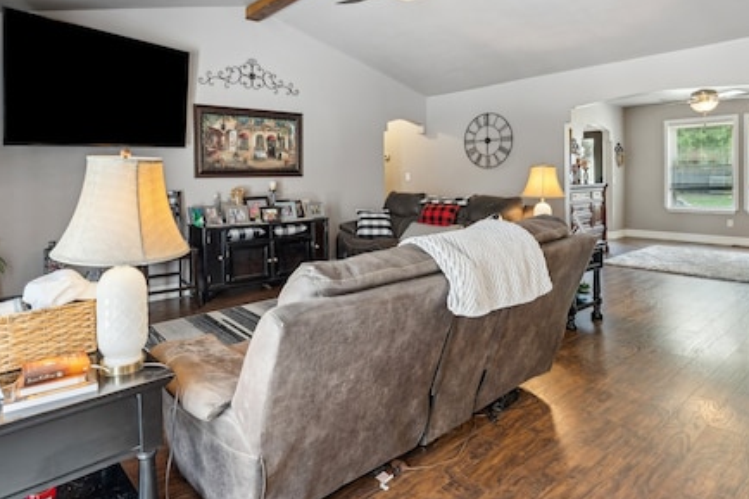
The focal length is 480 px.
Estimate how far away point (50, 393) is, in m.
1.332
